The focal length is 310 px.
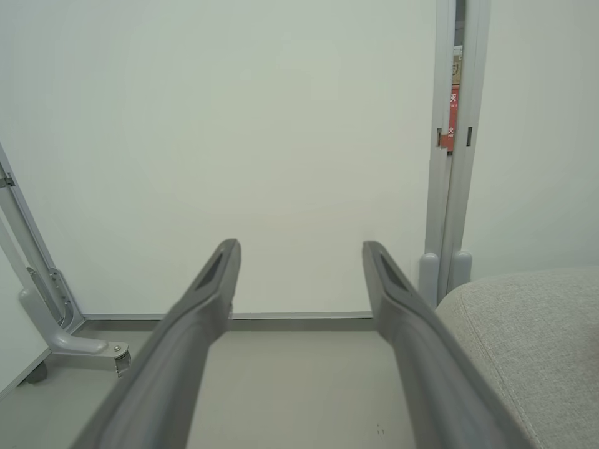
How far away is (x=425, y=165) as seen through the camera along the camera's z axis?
61.2 centimetres

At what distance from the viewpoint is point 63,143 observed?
2.176 ft

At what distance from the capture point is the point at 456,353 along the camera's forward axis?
6.6 cm

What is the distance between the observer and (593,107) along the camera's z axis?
53.8 centimetres

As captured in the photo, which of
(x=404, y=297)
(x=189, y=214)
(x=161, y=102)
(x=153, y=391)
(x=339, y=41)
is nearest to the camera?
(x=153, y=391)

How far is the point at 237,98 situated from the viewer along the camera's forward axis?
594 millimetres

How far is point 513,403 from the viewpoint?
26.3 cm

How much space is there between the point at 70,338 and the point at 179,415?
914 millimetres

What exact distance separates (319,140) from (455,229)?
34.4 centimetres

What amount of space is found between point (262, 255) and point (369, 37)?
0.49 meters

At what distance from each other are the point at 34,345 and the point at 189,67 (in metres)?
0.75

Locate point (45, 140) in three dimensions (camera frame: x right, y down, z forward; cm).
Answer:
(-57.8, -19.1, 66.4)

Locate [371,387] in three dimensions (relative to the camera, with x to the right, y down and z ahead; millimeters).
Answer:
(153, 347, 652)

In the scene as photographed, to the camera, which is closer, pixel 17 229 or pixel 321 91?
pixel 321 91

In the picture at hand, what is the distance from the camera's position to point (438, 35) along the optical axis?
52.6 centimetres

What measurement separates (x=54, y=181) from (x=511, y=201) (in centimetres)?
101.8

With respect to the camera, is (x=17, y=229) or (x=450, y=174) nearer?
(x=450, y=174)

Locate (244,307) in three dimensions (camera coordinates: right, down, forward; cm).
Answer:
(-14.3, 21.9, 79.8)

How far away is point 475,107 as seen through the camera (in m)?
0.56

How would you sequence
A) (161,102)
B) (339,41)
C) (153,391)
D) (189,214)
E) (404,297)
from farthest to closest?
1. (189,214)
2. (161,102)
3. (339,41)
4. (404,297)
5. (153,391)

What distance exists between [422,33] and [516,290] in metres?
0.44

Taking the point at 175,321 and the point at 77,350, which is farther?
the point at 77,350

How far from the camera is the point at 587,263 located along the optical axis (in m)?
0.65
